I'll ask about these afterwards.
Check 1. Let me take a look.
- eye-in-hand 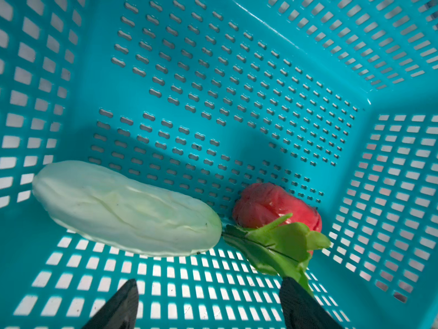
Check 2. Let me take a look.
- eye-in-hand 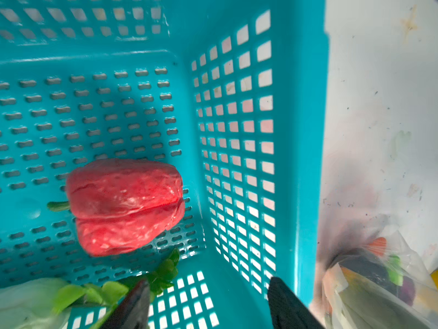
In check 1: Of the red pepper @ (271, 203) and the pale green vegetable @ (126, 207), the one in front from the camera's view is the pale green vegetable.
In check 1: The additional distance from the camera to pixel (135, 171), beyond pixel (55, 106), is 4 cm.
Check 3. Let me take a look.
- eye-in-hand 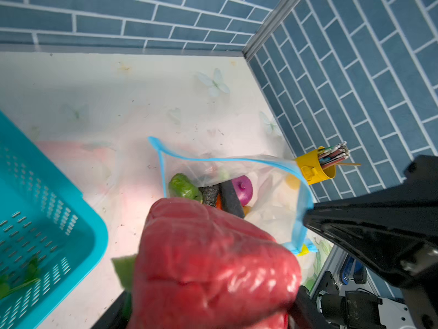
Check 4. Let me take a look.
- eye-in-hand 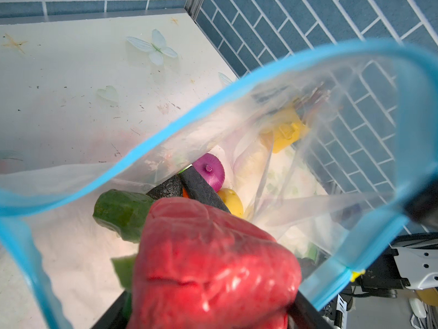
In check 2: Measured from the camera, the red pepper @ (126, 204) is 11 cm away.
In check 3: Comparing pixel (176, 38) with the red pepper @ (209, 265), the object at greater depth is pixel (176, 38).
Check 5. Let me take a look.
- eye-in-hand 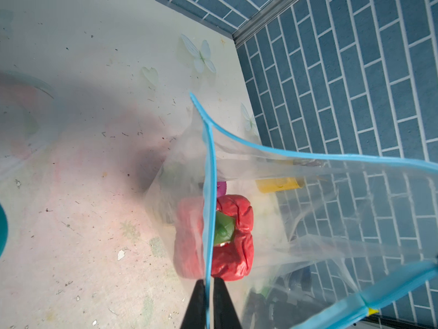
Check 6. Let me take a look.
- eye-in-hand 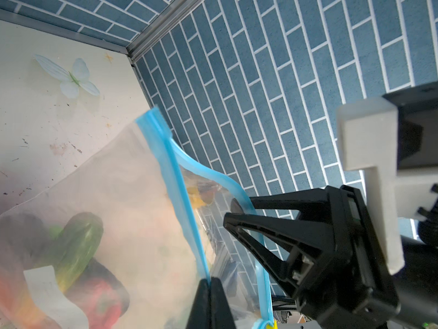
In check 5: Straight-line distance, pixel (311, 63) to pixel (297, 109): 12 cm.
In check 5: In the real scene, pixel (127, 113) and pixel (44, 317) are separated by 26 cm, point to point.
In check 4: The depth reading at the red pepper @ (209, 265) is 6 cm.
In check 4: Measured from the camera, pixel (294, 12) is 52 cm away.
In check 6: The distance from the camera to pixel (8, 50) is 31 cm.
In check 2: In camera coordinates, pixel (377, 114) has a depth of 25 cm.
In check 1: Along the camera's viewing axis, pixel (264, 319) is 14 cm out.
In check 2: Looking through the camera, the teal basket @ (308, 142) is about 9 cm away.
